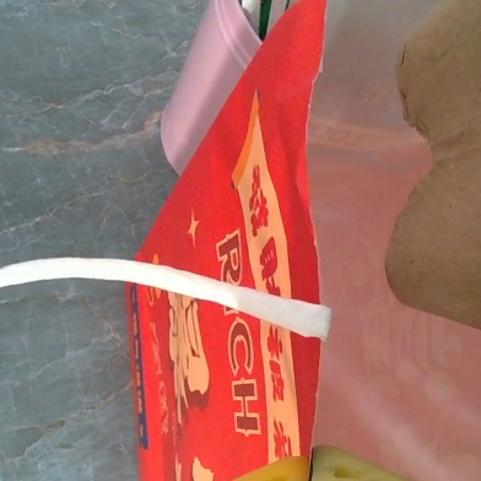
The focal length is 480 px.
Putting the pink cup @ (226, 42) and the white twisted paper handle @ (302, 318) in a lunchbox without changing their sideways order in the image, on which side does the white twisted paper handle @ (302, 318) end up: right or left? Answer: right
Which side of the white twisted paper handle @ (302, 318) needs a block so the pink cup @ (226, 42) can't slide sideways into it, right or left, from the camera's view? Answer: left
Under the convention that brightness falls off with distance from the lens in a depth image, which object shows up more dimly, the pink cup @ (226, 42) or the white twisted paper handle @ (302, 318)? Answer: the pink cup
